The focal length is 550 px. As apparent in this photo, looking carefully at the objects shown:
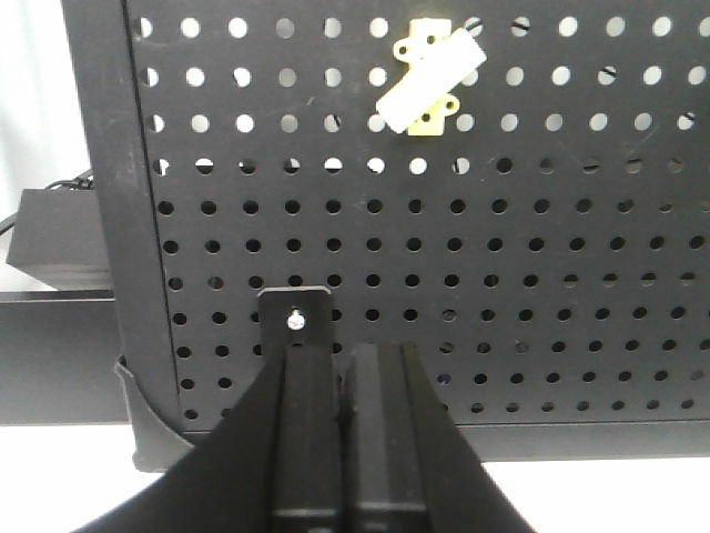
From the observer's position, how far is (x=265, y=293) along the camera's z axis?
21.9 centimetres

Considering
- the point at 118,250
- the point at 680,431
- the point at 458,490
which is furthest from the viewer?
the point at 680,431

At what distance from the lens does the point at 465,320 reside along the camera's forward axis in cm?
22.6

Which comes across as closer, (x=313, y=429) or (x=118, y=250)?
(x=313, y=429)

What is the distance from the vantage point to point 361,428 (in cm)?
8.3

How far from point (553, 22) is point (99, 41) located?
0.15 metres

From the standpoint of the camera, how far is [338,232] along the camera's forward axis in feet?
0.69

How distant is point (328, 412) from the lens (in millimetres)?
86

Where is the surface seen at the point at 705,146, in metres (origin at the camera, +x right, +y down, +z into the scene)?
(0.132, -0.035, 0.201)

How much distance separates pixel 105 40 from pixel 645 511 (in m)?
0.29

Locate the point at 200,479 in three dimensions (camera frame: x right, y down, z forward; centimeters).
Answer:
(-1.7, 2.9, 6.7)

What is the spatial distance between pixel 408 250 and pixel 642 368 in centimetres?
11.7

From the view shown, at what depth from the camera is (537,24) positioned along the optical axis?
18.4 centimetres

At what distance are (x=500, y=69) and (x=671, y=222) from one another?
0.09 metres

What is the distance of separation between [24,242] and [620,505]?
0.975 ft

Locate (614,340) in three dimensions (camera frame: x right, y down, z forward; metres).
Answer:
(0.114, 0.041, 0.231)

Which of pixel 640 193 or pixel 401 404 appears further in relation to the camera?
pixel 640 193

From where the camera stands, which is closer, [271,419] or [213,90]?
[271,419]

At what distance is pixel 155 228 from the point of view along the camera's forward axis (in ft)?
0.69

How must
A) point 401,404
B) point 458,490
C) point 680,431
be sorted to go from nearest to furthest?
point 458,490 → point 401,404 → point 680,431

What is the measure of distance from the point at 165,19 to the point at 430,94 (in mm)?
91

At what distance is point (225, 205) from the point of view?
0.676 feet

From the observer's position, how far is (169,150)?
198 mm
